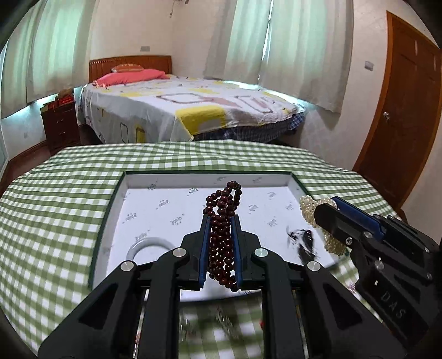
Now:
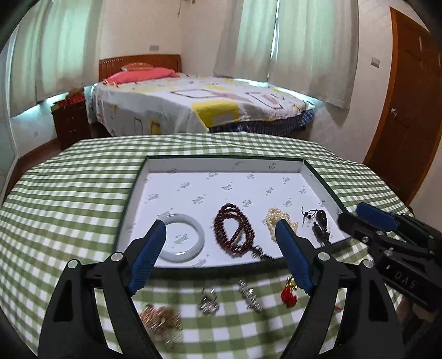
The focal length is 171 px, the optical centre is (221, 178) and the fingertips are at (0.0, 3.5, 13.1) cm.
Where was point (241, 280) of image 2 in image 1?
[218, 309]
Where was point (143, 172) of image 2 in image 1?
[121, 189]
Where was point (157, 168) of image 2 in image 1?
[136, 183]
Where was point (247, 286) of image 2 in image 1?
[224, 314]
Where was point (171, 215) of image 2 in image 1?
[147, 239]
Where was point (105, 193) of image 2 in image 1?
[84, 211]
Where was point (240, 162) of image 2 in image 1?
[222, 177]
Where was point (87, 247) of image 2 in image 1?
[68, 268]
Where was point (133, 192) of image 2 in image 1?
[111, 211]
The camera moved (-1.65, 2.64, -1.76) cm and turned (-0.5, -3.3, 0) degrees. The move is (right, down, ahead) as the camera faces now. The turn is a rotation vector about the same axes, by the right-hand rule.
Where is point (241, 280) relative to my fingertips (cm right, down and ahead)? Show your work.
In image 1: (218, 309)
Lens distortion: too large to triangulate
Depth by eye ≈ 15.7 cm
Right of the camera ≈ 2.2 cm
Down from the camera ≈ 10.9 cm
From the fingertips = (right, down, depth) − fingertips = (2.2, 10.9, 15.7) − (0.0, 3.5, 13.1) = (2.2, 7.4, 2.6) cm
Is that point where the fingertips would close? no
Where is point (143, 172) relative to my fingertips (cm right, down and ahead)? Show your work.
In image 1: (121, 189)
Lens distortion: too large to triangulate
Depth by eye ≈ 27.2 cm
Right of the camera ≈ -13.4 cm
Down from the camera ≈ -1.0 cm
From the fingertips = (right, down, depth) − fingertips = (-13.4, -1.0, 27.2) − (0.0, 3.5, 13.1) = (-13.4, -4.5, 14.1) cm
Is that point where the fingertips would close? no
